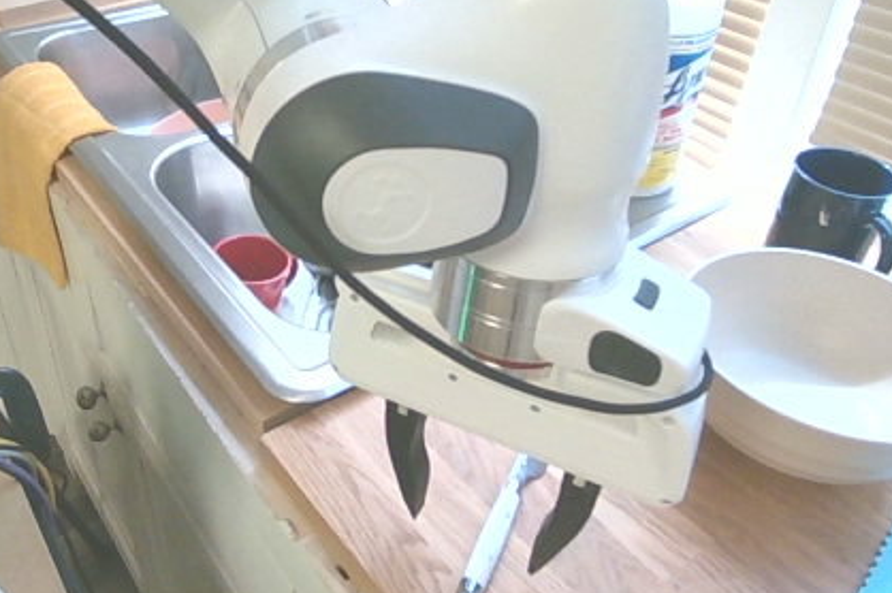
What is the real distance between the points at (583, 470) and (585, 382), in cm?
6.4
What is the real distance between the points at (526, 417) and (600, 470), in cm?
4.3
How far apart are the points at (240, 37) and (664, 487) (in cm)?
29.0
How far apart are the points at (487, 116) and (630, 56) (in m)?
0.061
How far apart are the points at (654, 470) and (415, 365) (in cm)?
12.6
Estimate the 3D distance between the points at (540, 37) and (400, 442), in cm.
27.0
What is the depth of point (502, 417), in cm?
43.6
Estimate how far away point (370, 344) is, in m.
0.462
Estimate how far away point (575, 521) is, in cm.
45.2
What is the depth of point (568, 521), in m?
0.455
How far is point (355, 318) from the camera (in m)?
0.459
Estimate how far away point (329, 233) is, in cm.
31.6
